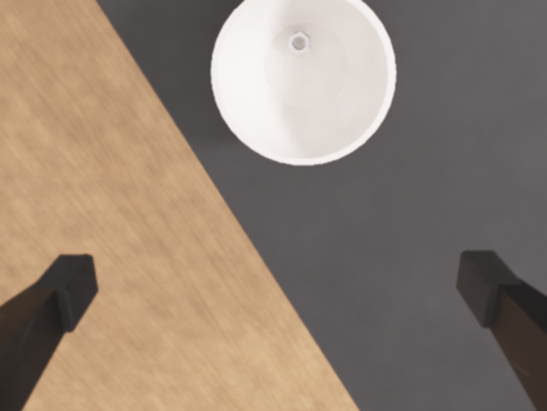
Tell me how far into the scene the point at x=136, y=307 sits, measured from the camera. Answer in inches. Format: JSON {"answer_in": 57.2}
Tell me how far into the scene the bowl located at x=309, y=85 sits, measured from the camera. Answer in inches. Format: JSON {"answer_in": 9.5}
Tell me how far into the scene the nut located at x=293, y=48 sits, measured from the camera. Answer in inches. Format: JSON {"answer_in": 9.0}
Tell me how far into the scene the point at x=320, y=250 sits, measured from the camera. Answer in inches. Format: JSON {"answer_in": 11.4}
